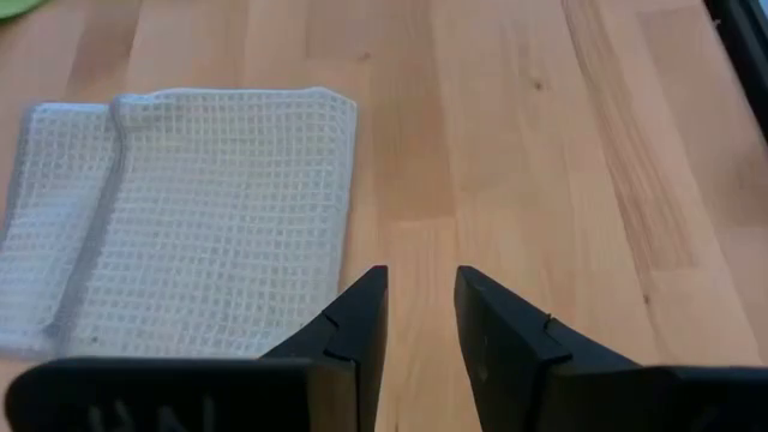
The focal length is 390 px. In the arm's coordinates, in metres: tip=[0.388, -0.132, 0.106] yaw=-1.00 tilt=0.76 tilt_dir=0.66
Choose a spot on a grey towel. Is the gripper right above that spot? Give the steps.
Grey towel: at (180, 216)
Spot straight below the gripper: (425, 336)
Offset right in the picture: about -0.153 m
Offset up in the picture: about 0.076 m
Picture right, in the arm's axes = (cos(yaw), sin(yaw)) = (cos(-1.00), sin(-1.00)) = (0.540, -0.841)
Picture up, in the arm's axes = (-sin(yaw), cos(yaw)) = (0.841, 0.540)
Move = offset right * picture right + offset up * picture up = -0.153 * (0.540, -0.841) + 0.076 * (0.841, 0.540) = (-0.019, 0.170) m
New position = tip + move = (0.388, -0.132) + (-0.019, 0.170) = (0.369, 0.038) m
Distance to move = sqrt((-0.019)^2 + 0.170^2) = 0.171 m
Lined up (within 0.02 m)? 0.171 >= 0.02, so no
